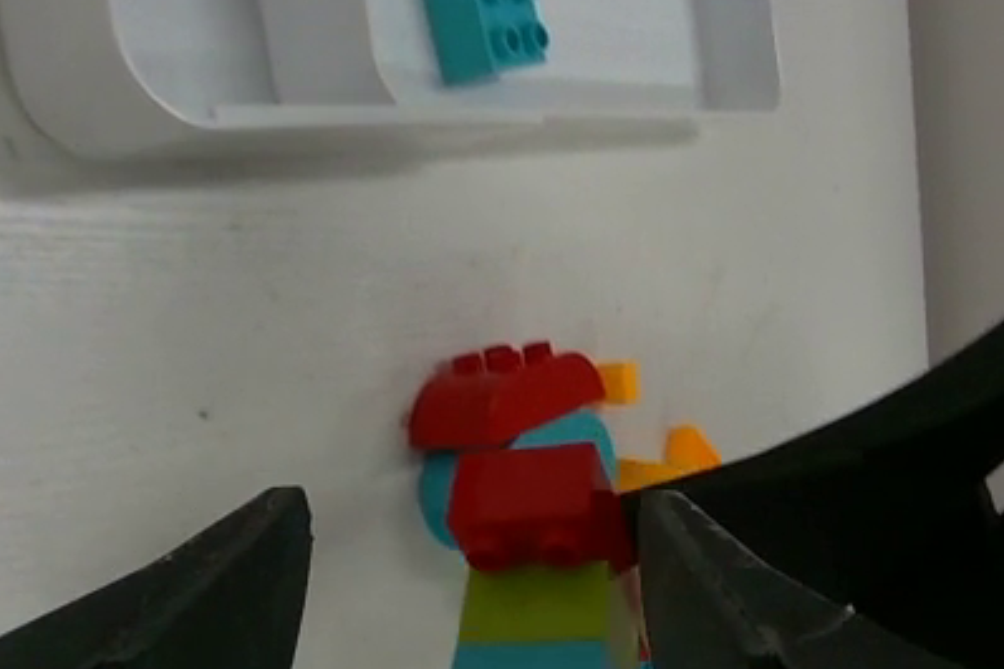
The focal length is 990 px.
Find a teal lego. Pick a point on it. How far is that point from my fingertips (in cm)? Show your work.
Where the fingertips would meet: at (486, 510), depth ~ 14.9 cm
Teal lego: at (488, 34), depth ~ 29.8 cm
Forward = object depth - fingertip depth = 29.8 - 14.9 = 14.9 cm
Right of the fingertips ~ -0.5 cm
Down from the fingertips ~ -12.8 cm
Total distance = sqrt(forward**2 + right**2 + down**2) = sqrt(14.9**2 + (-0.5)**2 + (-12.8)**2) = 19.6 cm
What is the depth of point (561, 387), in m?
0.31
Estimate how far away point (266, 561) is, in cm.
12.6
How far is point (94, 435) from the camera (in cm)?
22.0
